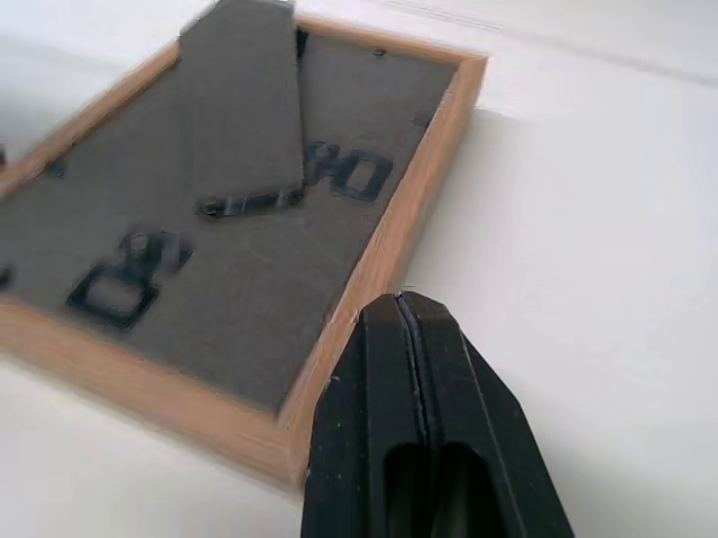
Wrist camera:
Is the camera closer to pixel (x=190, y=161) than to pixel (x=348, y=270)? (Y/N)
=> N.
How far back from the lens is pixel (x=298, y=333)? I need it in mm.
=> 103
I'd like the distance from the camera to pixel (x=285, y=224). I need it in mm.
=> 123
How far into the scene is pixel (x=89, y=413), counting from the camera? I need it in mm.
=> 119
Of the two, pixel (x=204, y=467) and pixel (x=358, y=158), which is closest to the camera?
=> pixel (x=204, y=467)
